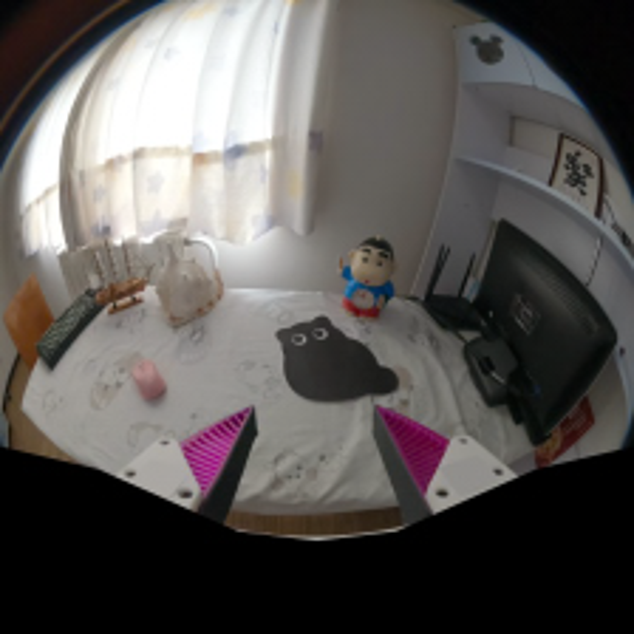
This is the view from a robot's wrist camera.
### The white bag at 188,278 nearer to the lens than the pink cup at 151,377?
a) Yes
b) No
b)

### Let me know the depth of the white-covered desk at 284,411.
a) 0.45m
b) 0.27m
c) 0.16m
a)

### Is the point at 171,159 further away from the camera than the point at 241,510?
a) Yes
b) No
a)

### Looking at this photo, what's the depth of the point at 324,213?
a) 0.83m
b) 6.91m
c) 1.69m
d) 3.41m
a)

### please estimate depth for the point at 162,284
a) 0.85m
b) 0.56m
b)

